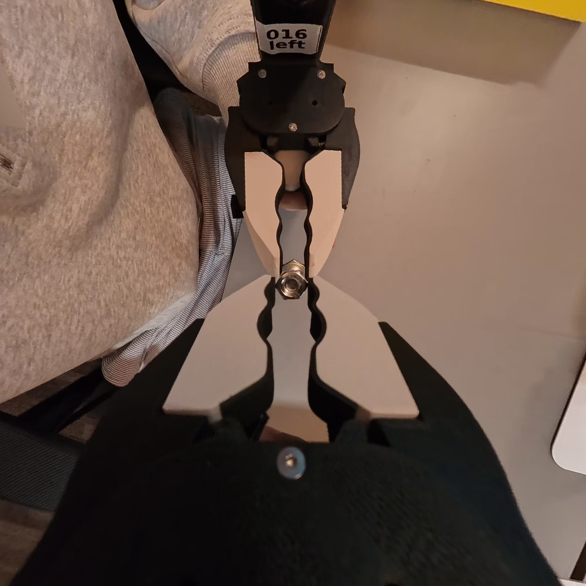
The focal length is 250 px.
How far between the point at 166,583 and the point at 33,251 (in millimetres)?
268

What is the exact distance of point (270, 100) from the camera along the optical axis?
0.168m

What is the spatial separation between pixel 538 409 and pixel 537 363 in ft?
0.206

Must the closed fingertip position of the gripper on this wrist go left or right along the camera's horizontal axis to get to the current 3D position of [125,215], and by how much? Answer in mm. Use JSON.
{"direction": "left", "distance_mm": 184}

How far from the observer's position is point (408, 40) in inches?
11.42

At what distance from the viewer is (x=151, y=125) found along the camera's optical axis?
0.292 m

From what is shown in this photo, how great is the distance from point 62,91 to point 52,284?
0.505 ft

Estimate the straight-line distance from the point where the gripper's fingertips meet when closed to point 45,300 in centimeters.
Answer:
20.2

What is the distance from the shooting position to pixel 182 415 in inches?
2.47

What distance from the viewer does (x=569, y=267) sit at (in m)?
0.312

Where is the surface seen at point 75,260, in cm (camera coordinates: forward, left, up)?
(22.7, 20.0, 3.0)

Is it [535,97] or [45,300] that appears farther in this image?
[535,97]

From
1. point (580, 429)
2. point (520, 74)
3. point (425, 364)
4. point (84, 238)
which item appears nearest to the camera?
point (425, 364)

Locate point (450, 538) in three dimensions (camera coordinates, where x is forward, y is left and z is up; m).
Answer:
(0.041, -0.027, -0.041)

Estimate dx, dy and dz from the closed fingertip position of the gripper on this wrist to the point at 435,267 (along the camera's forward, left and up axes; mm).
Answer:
(169, -182, 26)

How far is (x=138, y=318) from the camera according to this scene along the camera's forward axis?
0.238 metres

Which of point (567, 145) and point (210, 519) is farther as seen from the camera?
point (567, 145)

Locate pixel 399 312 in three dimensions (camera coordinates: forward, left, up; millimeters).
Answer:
(320, -139, -25)

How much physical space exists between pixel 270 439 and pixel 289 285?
0.282m

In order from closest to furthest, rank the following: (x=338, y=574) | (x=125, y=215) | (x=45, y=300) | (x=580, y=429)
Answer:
(x=338, y=574) → (x=45, y=300) → (x=125, y=215) → (x=580, y=429)

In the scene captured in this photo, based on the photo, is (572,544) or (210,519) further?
(572,544)

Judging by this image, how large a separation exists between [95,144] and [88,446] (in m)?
0.271

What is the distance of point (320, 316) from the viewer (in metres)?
0.099

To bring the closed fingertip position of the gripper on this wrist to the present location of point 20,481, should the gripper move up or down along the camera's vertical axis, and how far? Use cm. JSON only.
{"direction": "down", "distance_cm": 23.7}

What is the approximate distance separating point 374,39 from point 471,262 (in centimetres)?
29.3

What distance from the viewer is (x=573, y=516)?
0.343m

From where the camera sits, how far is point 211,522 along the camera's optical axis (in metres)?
0.042
